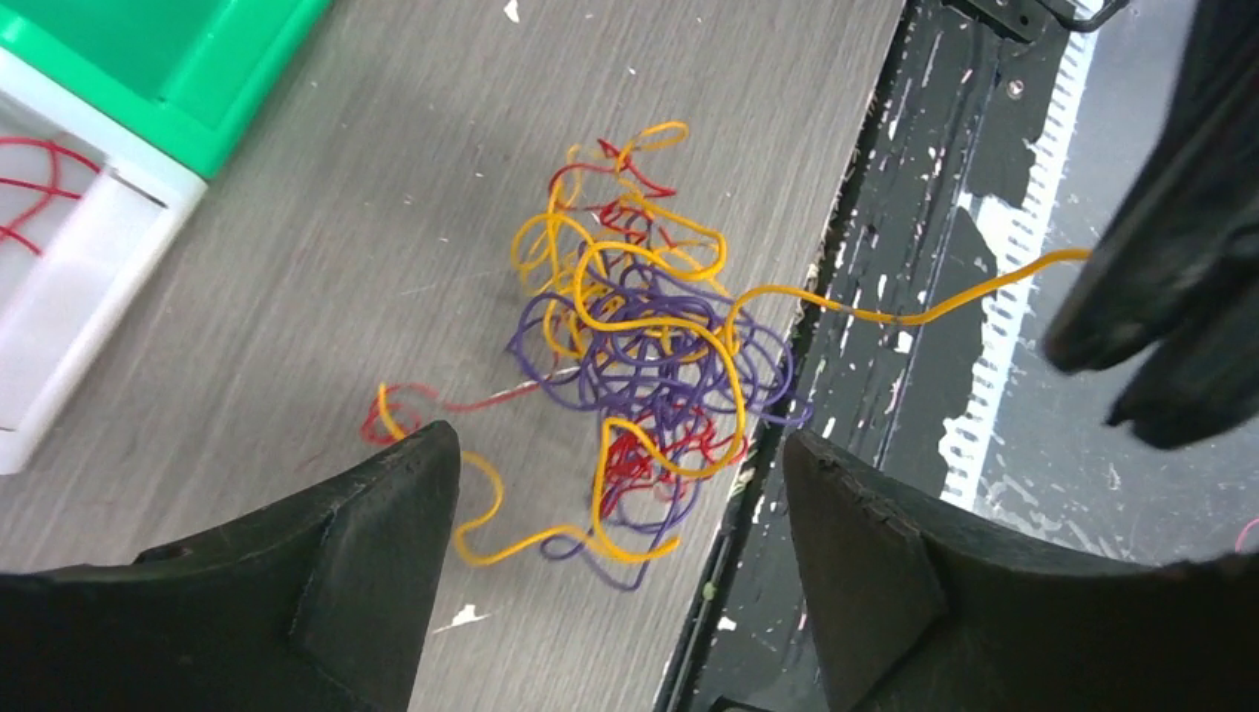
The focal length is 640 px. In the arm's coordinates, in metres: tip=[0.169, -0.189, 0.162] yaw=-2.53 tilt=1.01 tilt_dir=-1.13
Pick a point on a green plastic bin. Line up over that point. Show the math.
Green plastic bin: pixel (116, 55)
Going straight down, the gripper lands at: (535, 434)
Error right in the picture ~ -0.172 m
Error up in the picture ~ 0.150 m
Picture right, in the arm's axes = (cos(yaw), sin(yaw)) = (cos(-2.53), sin(-2.53)) = (-0.819, -0.574)
Picture up, in the arm's axes = (-sin(yaw), cos(yaw)) = (0.574, -0.819)
Move = error right * picture right + error up * picture up = -0.172 * (-0.819, -0.574) + 0.150 * (0.574, -0.819) = (0.227, -0.024) m
Goal = tip + move = (0.169, -0.189) + (0.227, -0.024) = (0.396, -0.213) m
Length of the move = sqrt(0.227**2 + (-0.024)**2) = 0.228 m
Lined up already (within 0.02 m)? 0.228 >= 0.02, so no
